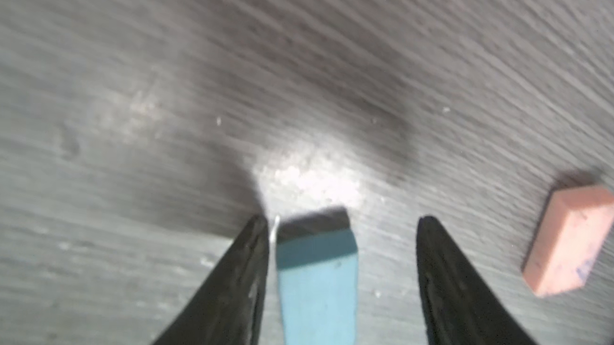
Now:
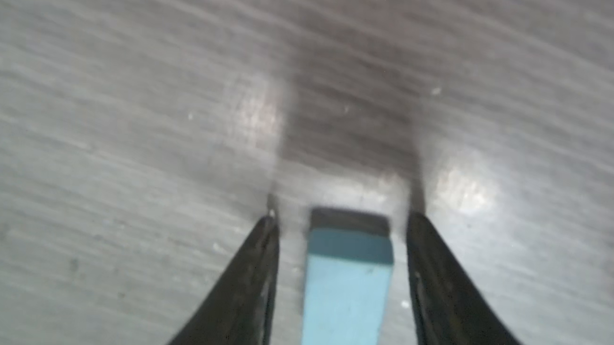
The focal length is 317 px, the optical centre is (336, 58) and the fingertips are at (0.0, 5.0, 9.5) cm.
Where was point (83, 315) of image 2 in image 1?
out of view
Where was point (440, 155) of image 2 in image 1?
[436, 161]
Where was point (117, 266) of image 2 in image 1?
[60, 300]
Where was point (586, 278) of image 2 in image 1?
[506, 253]
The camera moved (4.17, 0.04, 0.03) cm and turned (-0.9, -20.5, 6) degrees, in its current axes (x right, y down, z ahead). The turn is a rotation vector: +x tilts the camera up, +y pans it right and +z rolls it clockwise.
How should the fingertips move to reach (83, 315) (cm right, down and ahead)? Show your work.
Match in image 1: out of view, so can't triangulate
Depth ≈ 11.9 cm
Right of the camera ≈ -9.5 cm
Down from the camera ≈ 9.1 cm
From the fingertips = (right, down, depth) − fingertips = (-9.5, 9.1, 11.9) − (0.0, 5.0, 9.5) = (-9.5, 4.1, 2.4) cm
Between the fingers? no
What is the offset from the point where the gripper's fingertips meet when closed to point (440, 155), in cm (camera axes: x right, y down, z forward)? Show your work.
Match in image 1: (436, 161)
Lens distortion: small
Without the rotation = (436, 161) rotated by (0.9, 20.5, -6) degrees = (596, 157)
Disparity in x = 596 − 440 = 156 px
Pixels from centre = 596 − 336 = 260 px
Depth = (focal length × move right − pixels from centre × move ahead) / disparity = (317 × 4.17 − 260 × 0.03) / 156 = (1321.89 − 7.8) / 156 = 1314.09 / 156 = 8.4 cm
Right of the camera ≈ 2.8 cm
Down from the camera ≈ 2.4 cm
From the fingertips = (right, down, depth) − fingertips = (2.8, 2.4, 8.4) − (0.0, 5.0, 9.5) = (2.8, -2.6, -1.1) cm
Between the fingers? no
